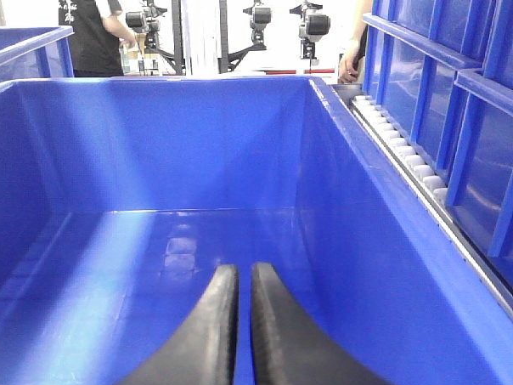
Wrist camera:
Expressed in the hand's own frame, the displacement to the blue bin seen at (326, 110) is 8 centimeters right, 0 centimeters up and 28 centimeters forward.
